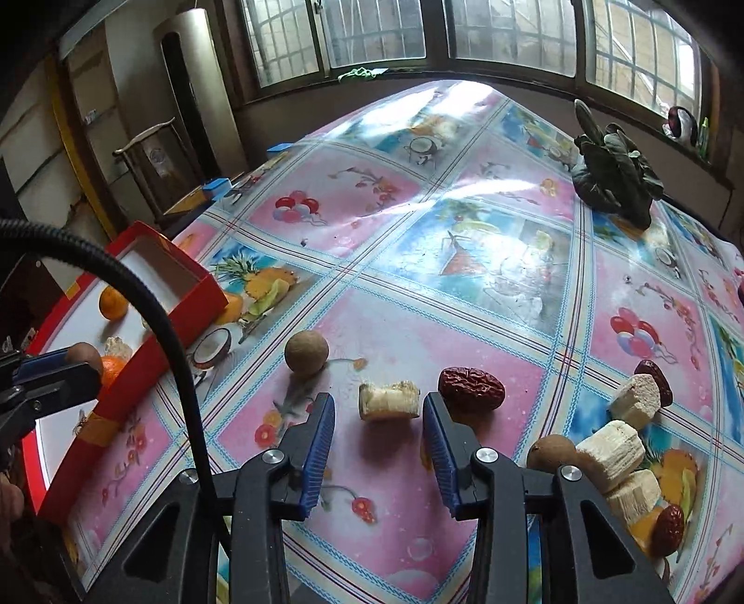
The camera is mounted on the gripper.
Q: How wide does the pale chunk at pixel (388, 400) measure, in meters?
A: I'd estimate 0.014 m.
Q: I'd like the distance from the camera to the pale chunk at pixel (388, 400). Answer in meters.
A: 0.114 m, roughly.
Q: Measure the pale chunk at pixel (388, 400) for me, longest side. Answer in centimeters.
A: I make the pale chunk at pixel (388, 400) about 2.5 cm.
